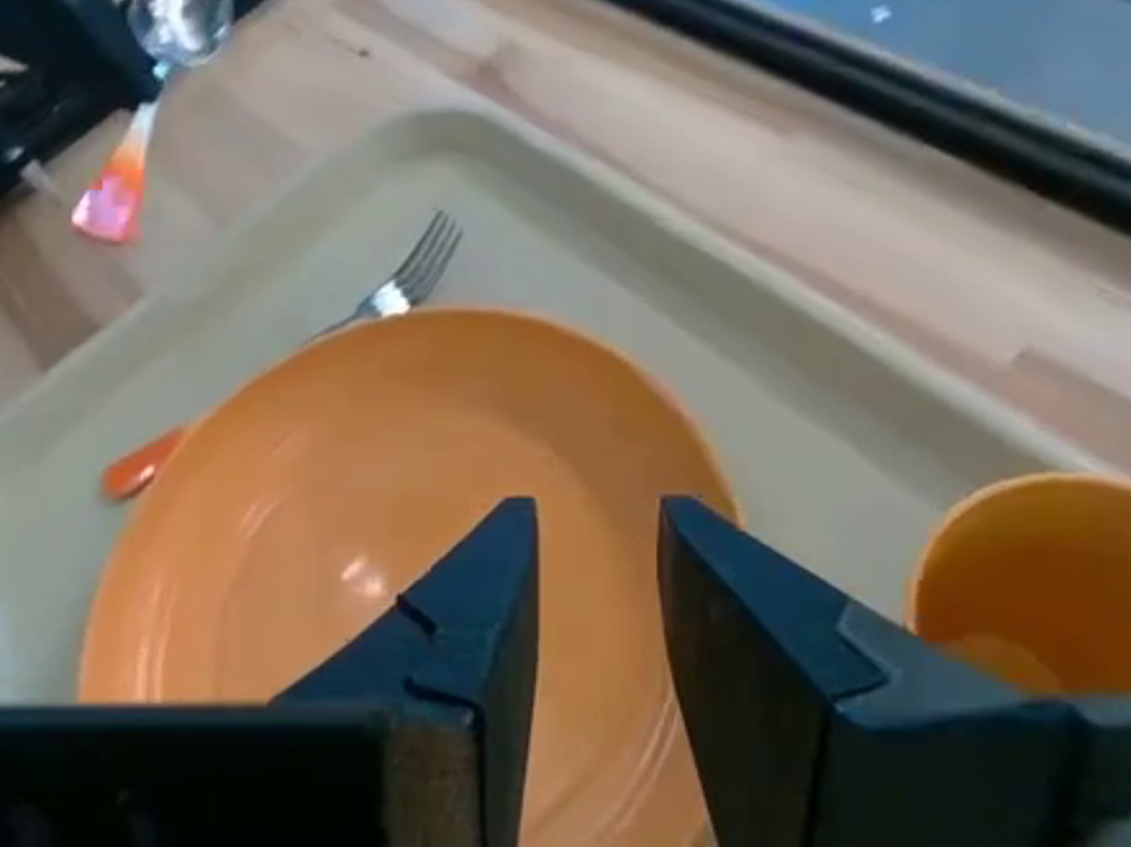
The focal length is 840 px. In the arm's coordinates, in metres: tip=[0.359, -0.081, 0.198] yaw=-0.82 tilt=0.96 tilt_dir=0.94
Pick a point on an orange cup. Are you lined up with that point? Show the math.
Orange cup: pixel (1091, 591)
Where the gripper would land if lowered vertically: (717, 772)
Error right in the image ≈ 0.109 m
Error up in the image ≈ 0.033 m
Image right, in the arm's axes = (cos(yaw), sin(yaw)) = (cos(-0.82), sin(-0.82)) = (0.682, -0.731)
Image up, in the arm's axes = (-sin(yaw), cos(yaw)) = (0.731, 0.682)
Move = error right × image right + error up × image up = 0.109 × (0.682, -0.731) + 0.033 × (0.731, 0.682) = (0.098, -0.057) m
New position = tip + move = (0.359, -0.081) + (0.098, -0.057) = (0.457, -0.138) m
Distance to move = √(0.098² + (-0.057)²) = 0.113 m
Lined up (within 0.02 m)? 0.113 ≥ 0.02, so no
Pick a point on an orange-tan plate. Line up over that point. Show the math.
Orange-tan plate: pixel (447, 409)
Where the gripper would land if lowered vertically: (717, 772)
Error right in the image ≈ -0.096 m
Error up in the image ≈ 0.145 m
Image right, in the arm's axes = (cos(yaw), sin(yaw)) = (cos(-0.82), sin(-0.82)) = (0.682, -0.731)
Image up, in the arm's axes = (-sin(yaw), cos(yaw)) = (0.731, 0.682)
Move = error right × image right + error up × image up = -0.096 × (0.682, -0.731) + 0.145 × (0.731, 0.682) = (0.041, 0.169) m
New position = tip + move = (0.359, -0.081) + (0.041, 0.169) = (0.400, 0.088) m
Distance to move = √(0.041² + 0.169²) = 0.174 m
Lined up to begin with (within 0.02 m)? 0.174 ≥ 0.02, so no
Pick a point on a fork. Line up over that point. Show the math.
Fork: pixel (437, 245)
Where the gripper would land if lowered vertically: (717, 772)
Error right in the image ≈ -0.110 m
Error up in the image ≈ 0.247 m
Image right, in the arm's axes = (cos(yaw), sin(yaw)) = (cos(-0.82), sin(-0.82)) = (0.682, -0.731)
Image up, in the arm's axes = (-sin(yaw), cos(yaw)) = (0.731, 0.682)
Move = error right × image right + error up × image up = -0.110 × (0.682, -0.731) + 0.247 × (0.731, 0.682) = (0.106, 0.249) m
New position = tip + move = (0.359, -0.081) + (0.106, 0.249) = (0.465, 0.168) m
Distance to move = √(0.106² + 0.249²) = 0.271 m
Lined up to begin with (within 0.02 m)? 0.271 ≥ 0.02, so no
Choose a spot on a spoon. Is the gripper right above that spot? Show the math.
Spoon: pixel (180, 14)
Where the gripper would land if lowered vertically: (717, 772)
Error right in the image ≈ -0.149 m
Error up in the image ≈ 0.227 m
Image right, in the arm's axes = (cos(yaw), sin(yaw)) = (cos(-0.82), sin(-0.82)) = (0.682, -0.731)
Image up, in the arm's axes = (-sin(yaw), cos(yaw)) = (0.731, 0.682)
Move = error right × image right + error up × image up = -0.149 × (0.682, -0.731) + 0.227 × (0.731, 0.682) = (0.064, 0.264) m
New position = tip + move = (0.359, -0.081) + (0.064, 0.264) = (0.423, 0.183) m
Distance to move = √(0.064² + 0.264²) = 0.272 m
Lined up (within 0.02 m)? 0.272 ≥ 0.02, so no
